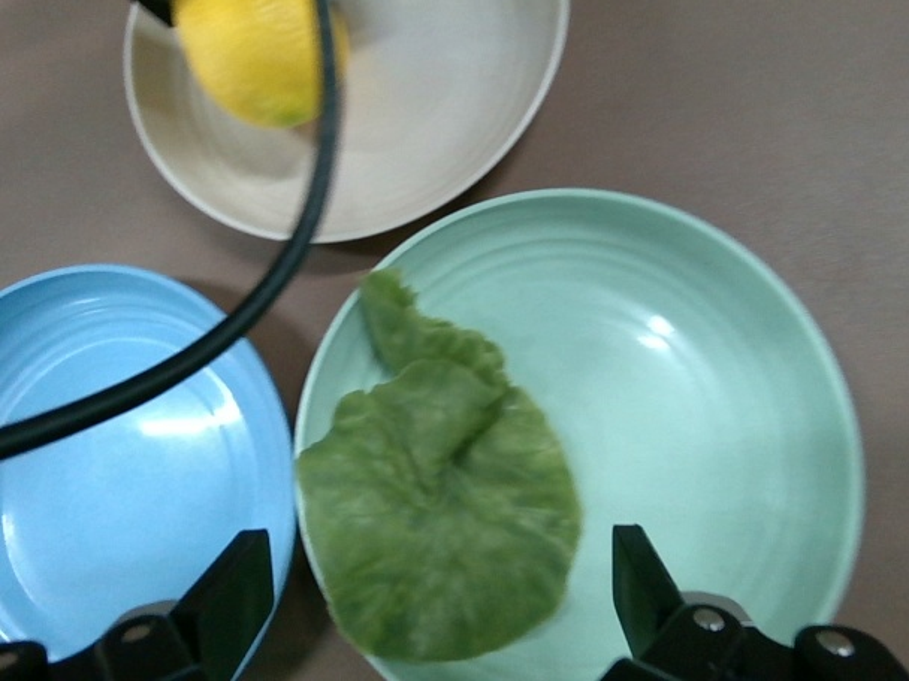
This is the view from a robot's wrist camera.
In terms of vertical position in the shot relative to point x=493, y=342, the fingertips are further down.
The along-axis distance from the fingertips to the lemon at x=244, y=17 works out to 5.5cm.
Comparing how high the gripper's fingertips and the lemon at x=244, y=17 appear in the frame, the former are lower.
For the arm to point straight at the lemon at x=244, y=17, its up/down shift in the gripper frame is 16.2cm up.
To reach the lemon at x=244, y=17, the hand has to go left.
